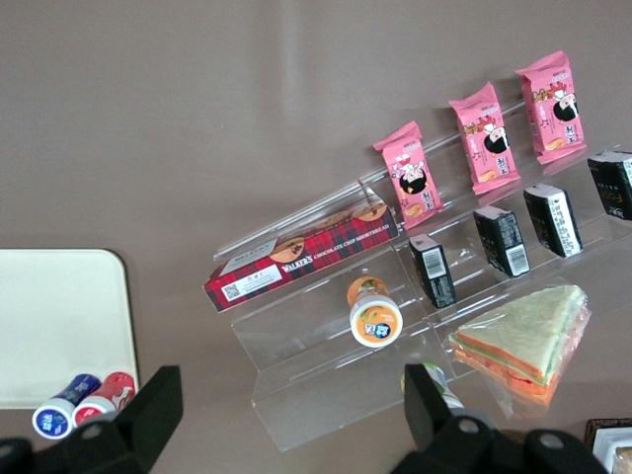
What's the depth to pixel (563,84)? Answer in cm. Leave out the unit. 44.4
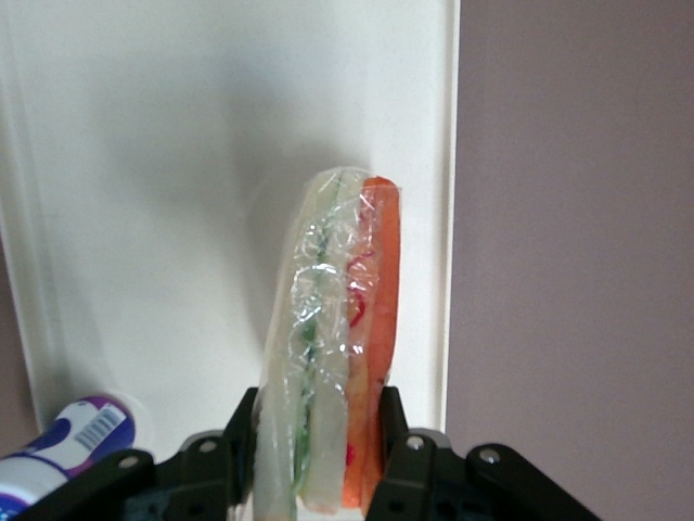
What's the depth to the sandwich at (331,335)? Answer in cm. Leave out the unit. 14.1
